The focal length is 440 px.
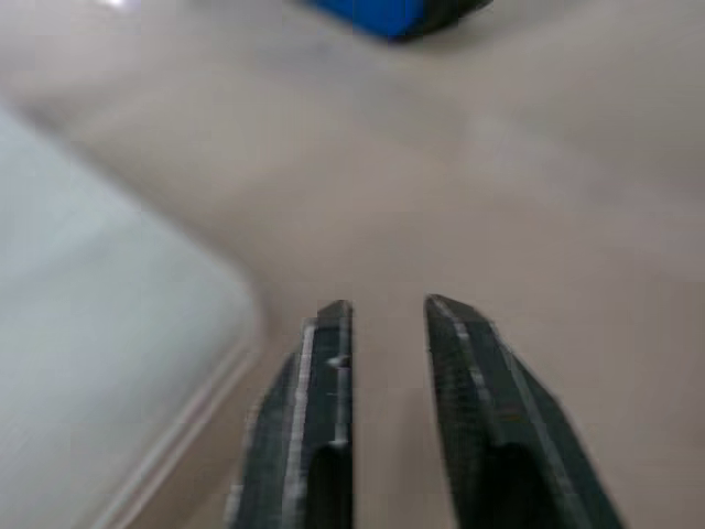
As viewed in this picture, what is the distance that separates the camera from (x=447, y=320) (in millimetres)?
82

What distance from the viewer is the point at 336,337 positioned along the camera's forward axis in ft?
0.254

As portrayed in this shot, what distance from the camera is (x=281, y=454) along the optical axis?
59 millimetres

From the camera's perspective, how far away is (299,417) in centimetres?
6.3

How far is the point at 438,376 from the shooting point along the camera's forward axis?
87mm

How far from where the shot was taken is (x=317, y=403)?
64 mm

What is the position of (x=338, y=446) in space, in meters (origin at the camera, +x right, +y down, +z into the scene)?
(-0.001, 0.025, 0.060)

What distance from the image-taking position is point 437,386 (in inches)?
3.50

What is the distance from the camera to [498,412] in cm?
6.3

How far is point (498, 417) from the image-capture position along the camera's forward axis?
0.205ft
